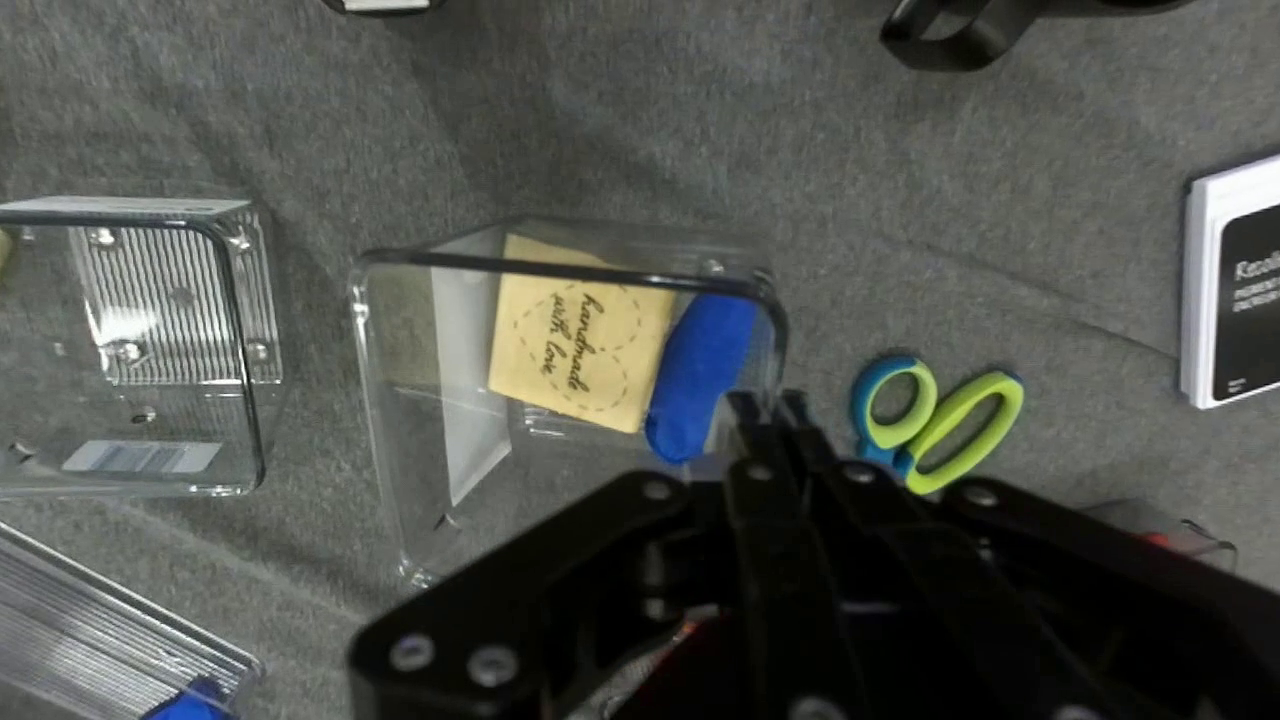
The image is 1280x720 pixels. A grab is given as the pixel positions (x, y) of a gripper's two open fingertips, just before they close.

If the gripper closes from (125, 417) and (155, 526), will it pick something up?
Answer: Yes

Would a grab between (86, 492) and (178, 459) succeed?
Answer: No

